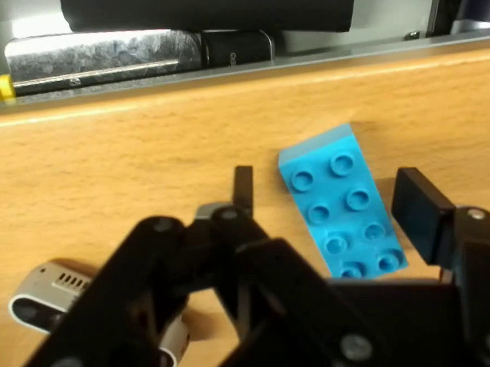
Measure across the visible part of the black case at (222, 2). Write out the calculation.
Actual span ≈ 20.2 cm
Edge pixels: (61, 2), (353, 2)
Apparent span = 353 − 61 = 292 px
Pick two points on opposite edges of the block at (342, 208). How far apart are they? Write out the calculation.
Actual span ≈ 3.2 cm
Edge pixels: (306, 224), (379, 193)
Apparent span = √((379 − 306)² + (224 − 193)²) = 79 px
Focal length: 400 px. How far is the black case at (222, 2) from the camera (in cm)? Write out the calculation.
Depth = focal length × actual span ÷ apparent span = 400 × 20.2 ÷ 292 = 27.7 cm
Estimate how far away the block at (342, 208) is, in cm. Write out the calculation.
Depth = focal length × actual span ÷ apparent span = 400 × 3.2 ÷ 79 = 16.2 cm
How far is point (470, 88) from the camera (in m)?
0.161
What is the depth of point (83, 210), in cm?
19.7
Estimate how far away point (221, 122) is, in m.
0.179
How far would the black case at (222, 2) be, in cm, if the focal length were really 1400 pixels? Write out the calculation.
Depth = focal length × actual span ÷ apparent span = 1400 × 20.2 ÷ 292 = 96.8 cm
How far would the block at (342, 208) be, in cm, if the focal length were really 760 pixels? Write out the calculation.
Depth = focal length × actual span ÷ apparent span = 760 × 3.2 ÷ 79 = 30.8 cm
